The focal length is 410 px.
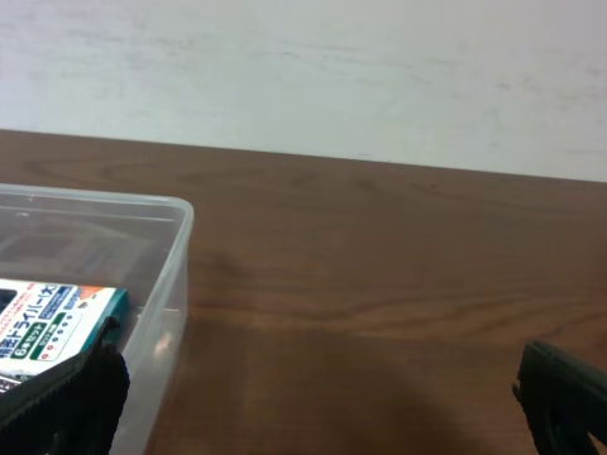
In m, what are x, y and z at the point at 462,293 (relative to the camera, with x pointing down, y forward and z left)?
(0.062, 0.379, -0.149)

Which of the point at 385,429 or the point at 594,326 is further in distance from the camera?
the point at 594,326

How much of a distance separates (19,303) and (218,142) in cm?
37.0

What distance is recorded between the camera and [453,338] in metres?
0.332

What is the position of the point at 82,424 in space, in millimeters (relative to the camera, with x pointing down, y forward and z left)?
(40, 84, 45)

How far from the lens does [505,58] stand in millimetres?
534

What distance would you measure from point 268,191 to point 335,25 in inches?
8.97

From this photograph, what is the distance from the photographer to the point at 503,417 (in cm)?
27.3

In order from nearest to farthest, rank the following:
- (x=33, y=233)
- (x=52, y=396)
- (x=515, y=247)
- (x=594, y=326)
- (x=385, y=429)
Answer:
1. (x=52, y=396)
2. (x=385, y=429)
3. (x=33, y=233)
4. (x=594, y=326)
5. (x=515, y=247)

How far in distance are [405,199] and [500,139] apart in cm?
19.7

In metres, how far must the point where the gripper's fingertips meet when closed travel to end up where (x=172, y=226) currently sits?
0.216

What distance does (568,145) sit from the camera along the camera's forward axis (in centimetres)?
59.8

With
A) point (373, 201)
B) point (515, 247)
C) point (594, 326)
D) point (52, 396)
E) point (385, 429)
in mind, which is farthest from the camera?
point (373, 201)

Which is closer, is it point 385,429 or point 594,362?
point 385,429

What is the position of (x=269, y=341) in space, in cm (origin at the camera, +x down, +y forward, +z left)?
(8.7, 31.5, 2.5)

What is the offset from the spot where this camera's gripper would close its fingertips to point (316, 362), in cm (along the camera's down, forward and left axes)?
(6.5, 20.7, -0.7)

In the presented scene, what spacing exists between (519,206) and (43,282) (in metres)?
0.535

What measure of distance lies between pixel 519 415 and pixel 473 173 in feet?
1.356

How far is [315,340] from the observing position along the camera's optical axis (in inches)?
12.57

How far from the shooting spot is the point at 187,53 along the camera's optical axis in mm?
540

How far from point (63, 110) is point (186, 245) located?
1.506ft

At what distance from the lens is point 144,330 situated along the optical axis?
0.190 m

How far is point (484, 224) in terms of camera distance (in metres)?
0.489

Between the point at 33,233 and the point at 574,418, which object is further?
the point at 33,233

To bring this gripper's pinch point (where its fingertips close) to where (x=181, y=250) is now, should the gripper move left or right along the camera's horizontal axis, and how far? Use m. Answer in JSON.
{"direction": "left", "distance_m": 0.075}

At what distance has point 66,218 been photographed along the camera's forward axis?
11.48 inches

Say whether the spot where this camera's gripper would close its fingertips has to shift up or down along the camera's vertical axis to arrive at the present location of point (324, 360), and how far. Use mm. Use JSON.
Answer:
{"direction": "down", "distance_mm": 64}
